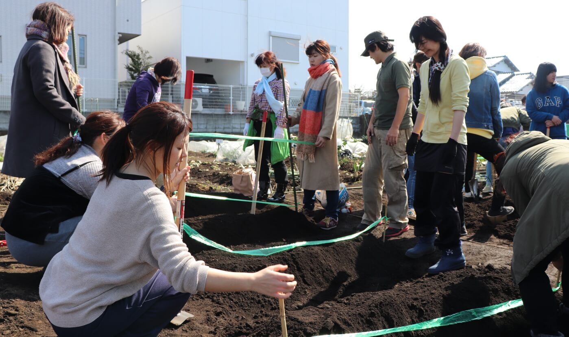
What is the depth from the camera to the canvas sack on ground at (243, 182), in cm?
611.3
